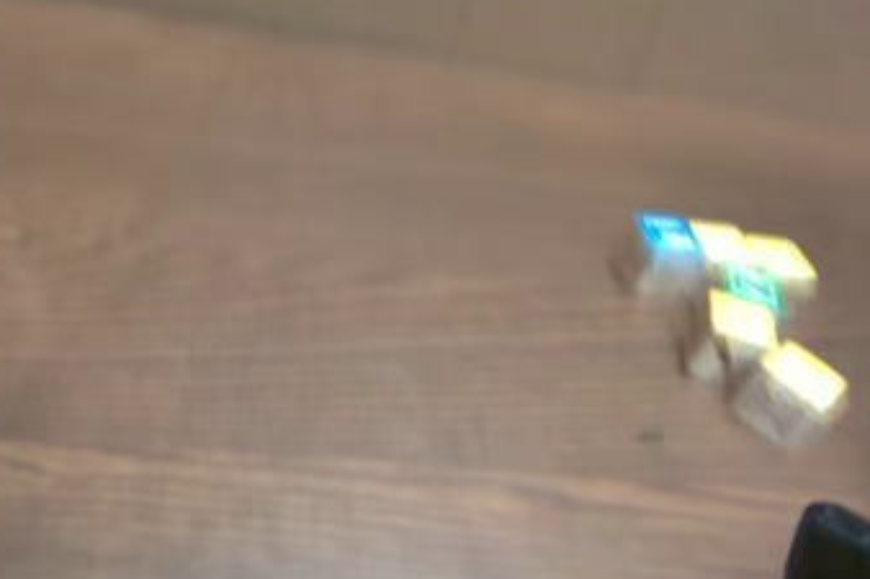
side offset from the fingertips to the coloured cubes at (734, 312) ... right: 18.6 centimetres
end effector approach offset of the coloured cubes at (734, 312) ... 26.8 centimetres
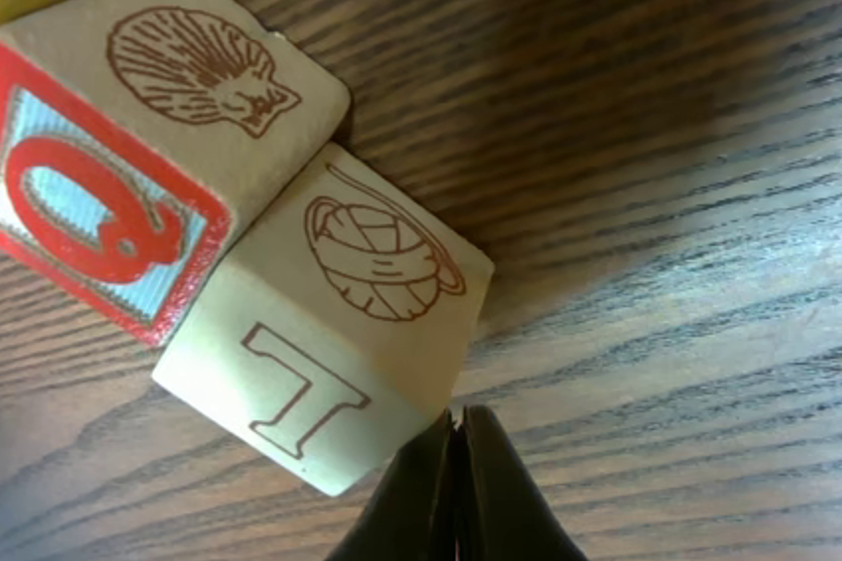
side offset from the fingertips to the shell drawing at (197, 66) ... left: 3.0 centimetres
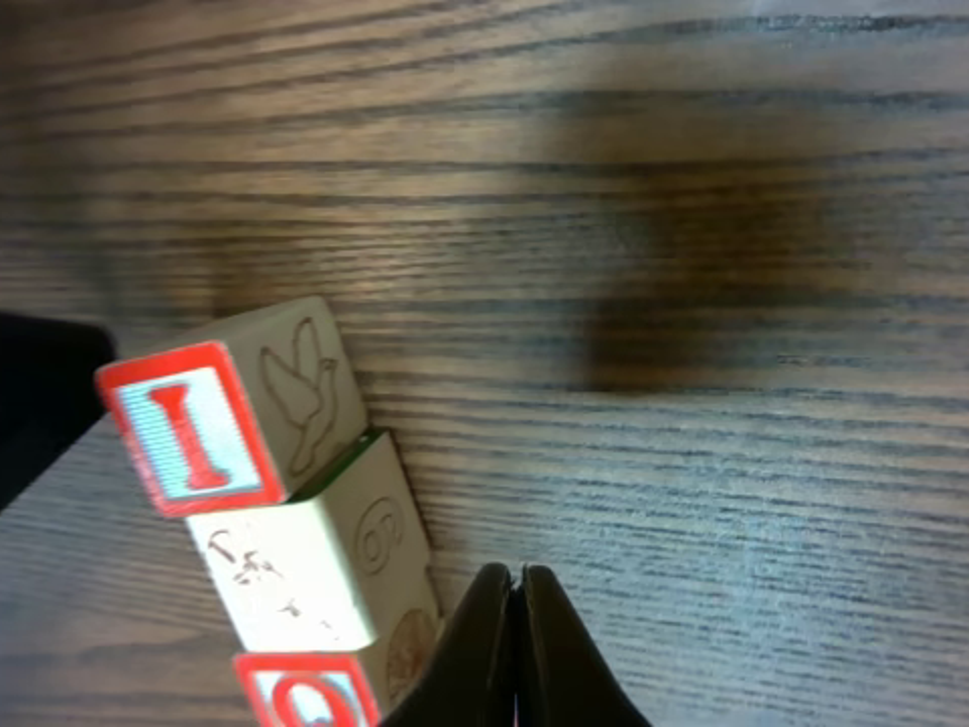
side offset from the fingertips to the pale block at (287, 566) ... left: 4.0 centimetres
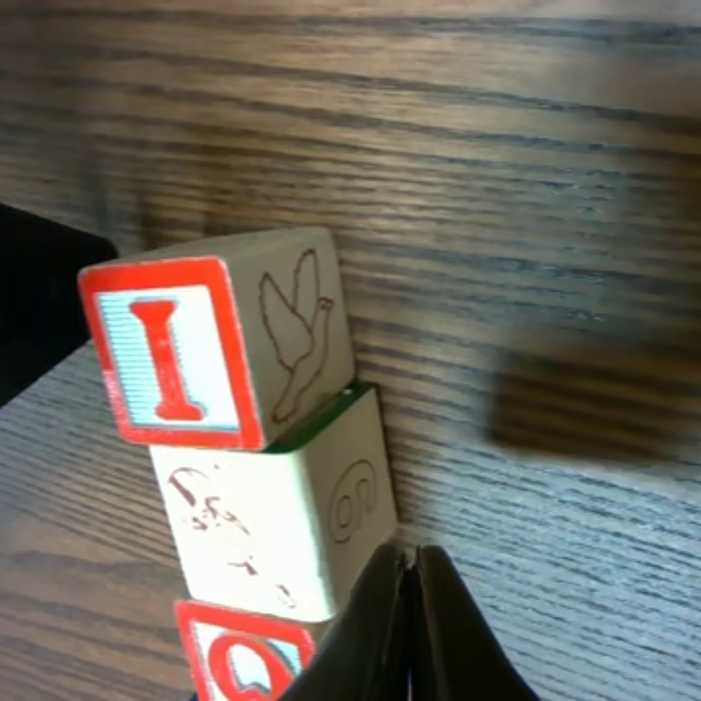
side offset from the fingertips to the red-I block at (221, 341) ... left: 2.7 centimetres
